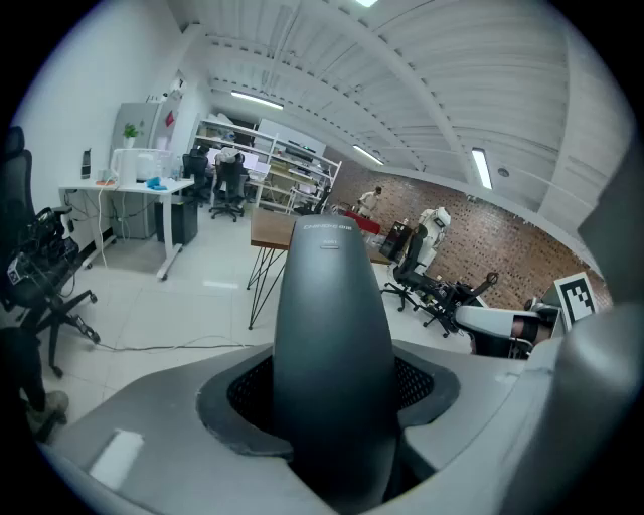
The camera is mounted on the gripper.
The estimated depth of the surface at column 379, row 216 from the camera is 15 ft.
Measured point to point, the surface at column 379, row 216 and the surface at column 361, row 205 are 3 ft apart.
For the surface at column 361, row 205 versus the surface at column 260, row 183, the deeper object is the surface at column 361, row 205.
